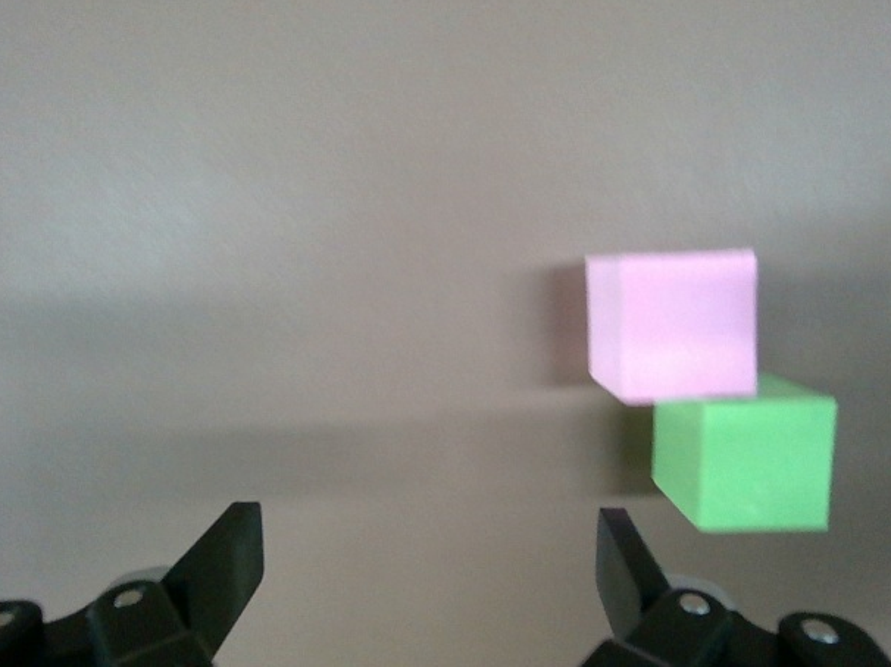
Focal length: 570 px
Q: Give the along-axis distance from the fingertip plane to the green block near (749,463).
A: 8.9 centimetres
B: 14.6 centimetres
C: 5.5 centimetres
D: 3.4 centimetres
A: A: 8.9 centimetres
